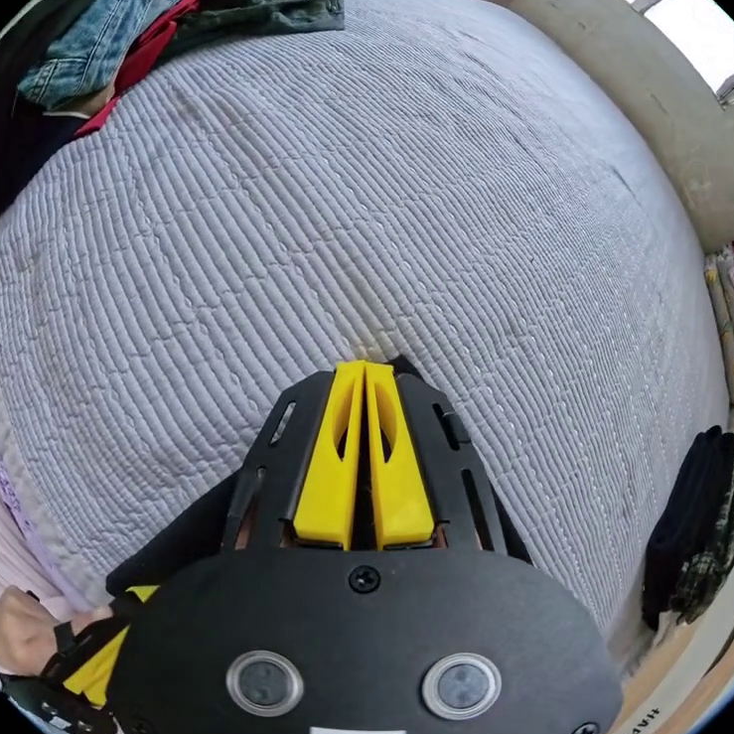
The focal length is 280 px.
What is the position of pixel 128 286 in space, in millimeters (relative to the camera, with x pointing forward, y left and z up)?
(141, 161, 53)

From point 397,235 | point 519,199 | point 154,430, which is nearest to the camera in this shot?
point 154,430

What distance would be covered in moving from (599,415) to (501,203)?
0.270 meters

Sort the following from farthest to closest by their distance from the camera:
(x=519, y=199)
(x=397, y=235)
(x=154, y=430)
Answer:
(x=519, y=199) > (x=397, y=235) > (x=154, y=430)

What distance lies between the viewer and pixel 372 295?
0.620 feet

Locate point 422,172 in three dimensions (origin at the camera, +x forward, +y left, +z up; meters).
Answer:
(0.220, -0.053, 0.183)

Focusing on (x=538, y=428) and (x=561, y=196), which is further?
(x=561, y=196)

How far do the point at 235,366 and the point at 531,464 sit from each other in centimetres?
25.4

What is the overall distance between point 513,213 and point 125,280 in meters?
0.361

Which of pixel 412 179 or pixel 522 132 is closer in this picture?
pixel 412 179

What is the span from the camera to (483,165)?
9.76 inches

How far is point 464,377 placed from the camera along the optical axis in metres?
0.203

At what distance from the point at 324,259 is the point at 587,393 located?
30.7 centimetres

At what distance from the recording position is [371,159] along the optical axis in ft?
0.674

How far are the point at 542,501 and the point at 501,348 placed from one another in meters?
0.156

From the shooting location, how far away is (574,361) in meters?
0.250

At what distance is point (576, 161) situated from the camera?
0.334 metres

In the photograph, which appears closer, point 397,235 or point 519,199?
point 397,235

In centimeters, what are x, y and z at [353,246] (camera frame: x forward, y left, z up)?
(18.9, 1.0, 8.6)

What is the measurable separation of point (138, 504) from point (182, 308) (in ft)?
0.434

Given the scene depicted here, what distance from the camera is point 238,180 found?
6.70 inches

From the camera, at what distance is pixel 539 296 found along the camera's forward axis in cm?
24.3

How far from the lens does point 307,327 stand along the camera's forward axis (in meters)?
0.174
